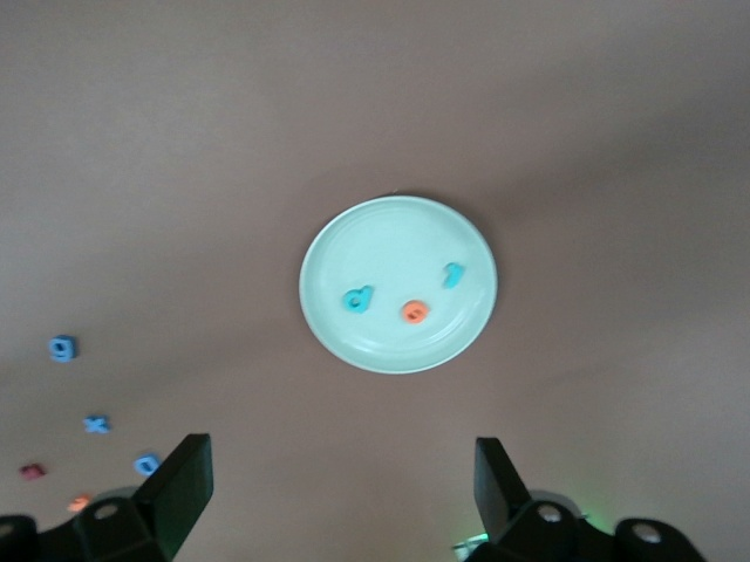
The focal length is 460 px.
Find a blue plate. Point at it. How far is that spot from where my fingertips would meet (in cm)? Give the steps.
Where the fingertips would meet: at (348, 447), depth ≈ 16.4 cm
Blue plate: at (400, 274), depth ≈ 46.9 cm
Ahead = object depth − fingertip depth = 46.9 − 16.4 = 30.5 cm
Right of the fingertips ≈ 3.4 cm
Down from the fingertips ≈ -6.8 cm
Straight-line distance = √(ahead² + right² + down²) = √(30.5² + 3.4² + (-6.8)²) = 31.4 cm
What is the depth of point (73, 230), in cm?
46.8
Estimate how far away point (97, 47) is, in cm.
39.8
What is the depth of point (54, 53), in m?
0.401
